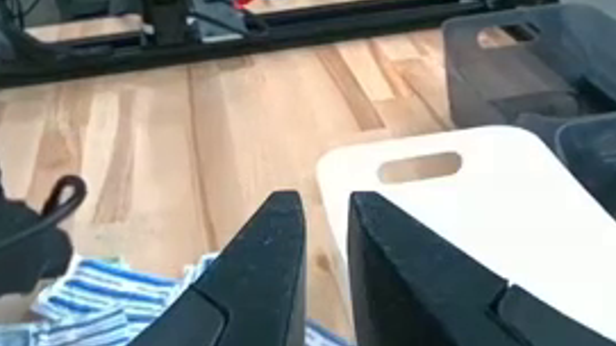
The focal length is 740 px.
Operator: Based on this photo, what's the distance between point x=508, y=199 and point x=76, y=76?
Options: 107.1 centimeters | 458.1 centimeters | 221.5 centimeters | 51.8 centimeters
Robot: 51.8 centimeters
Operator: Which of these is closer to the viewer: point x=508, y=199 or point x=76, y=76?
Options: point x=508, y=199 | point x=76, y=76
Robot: point x=508, y=199
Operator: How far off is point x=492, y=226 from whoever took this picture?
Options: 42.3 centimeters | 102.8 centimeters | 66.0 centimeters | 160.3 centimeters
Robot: 42.3 centimeters
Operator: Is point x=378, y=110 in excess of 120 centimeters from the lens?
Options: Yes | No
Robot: No
